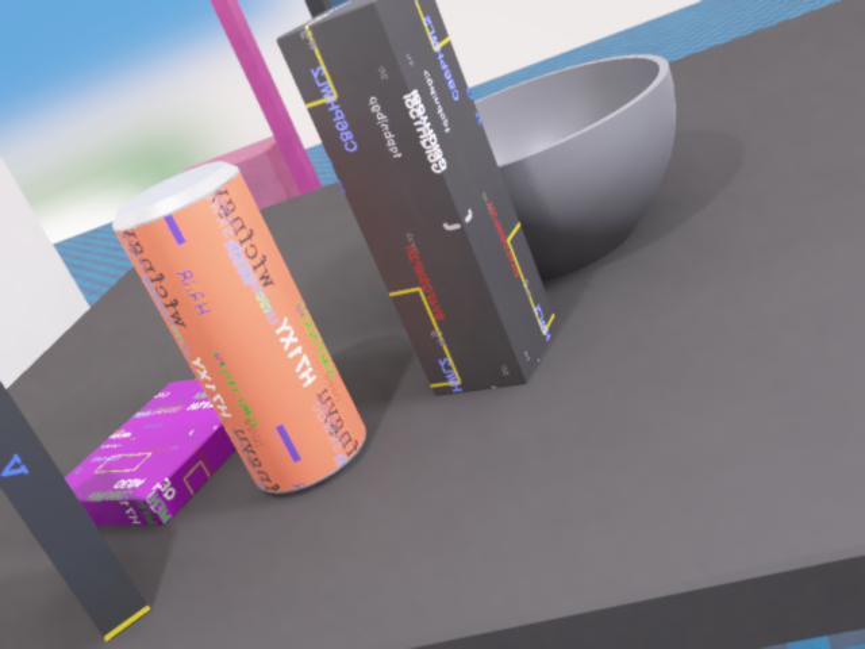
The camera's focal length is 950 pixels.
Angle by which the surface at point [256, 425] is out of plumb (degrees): 0°
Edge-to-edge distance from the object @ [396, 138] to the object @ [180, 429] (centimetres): 9.9 cm
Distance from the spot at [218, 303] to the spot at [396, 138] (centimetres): 9.3 cm
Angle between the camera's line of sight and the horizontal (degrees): 22°
